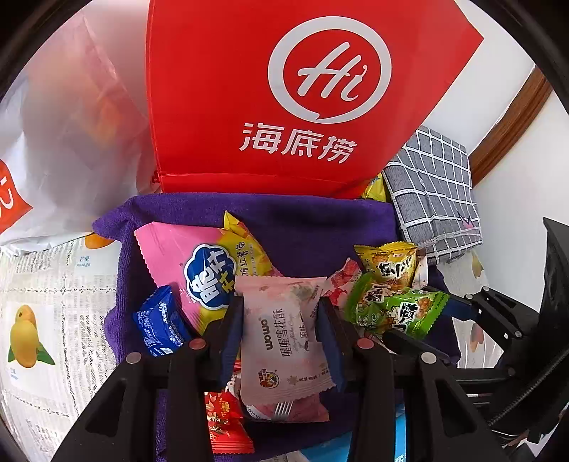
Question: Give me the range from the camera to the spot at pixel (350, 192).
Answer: 23.2 cm

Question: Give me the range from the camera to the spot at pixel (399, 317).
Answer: 14.2 cm

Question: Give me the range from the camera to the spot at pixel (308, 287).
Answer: 11.2 cm

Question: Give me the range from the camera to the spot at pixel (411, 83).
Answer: 10.6 cm

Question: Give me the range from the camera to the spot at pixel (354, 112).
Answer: 13.2 cm

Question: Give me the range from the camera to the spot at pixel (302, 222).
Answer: 21.5 cm

